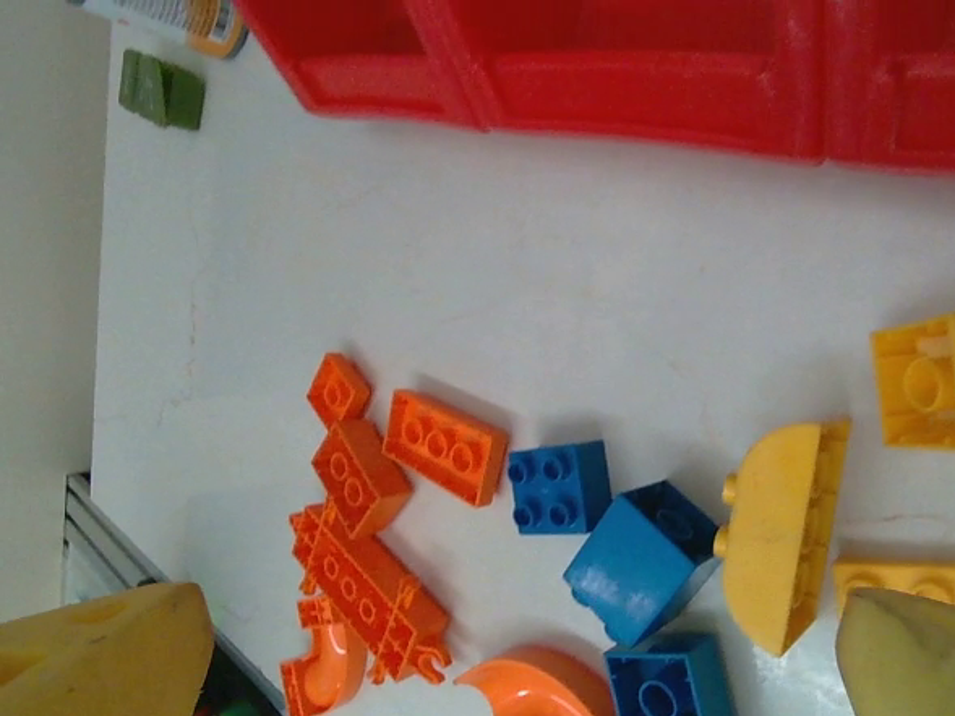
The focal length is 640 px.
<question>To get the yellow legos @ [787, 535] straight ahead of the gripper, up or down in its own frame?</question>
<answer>Down</answer>
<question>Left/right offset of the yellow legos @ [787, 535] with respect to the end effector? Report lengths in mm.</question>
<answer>Right by 69 mm</answer>
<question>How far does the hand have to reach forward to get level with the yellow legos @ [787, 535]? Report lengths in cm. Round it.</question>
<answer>Approx. 6 cm</answer>
